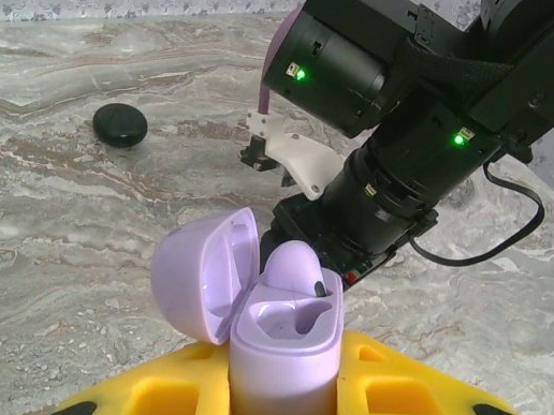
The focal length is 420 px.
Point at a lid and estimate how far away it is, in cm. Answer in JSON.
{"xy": [205, 265], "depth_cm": 7.3}
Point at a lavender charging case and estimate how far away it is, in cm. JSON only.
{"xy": [277, 316], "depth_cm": 8.3}
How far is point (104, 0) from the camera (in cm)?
53.0
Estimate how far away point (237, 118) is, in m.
0.483
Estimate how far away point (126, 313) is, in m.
0.301
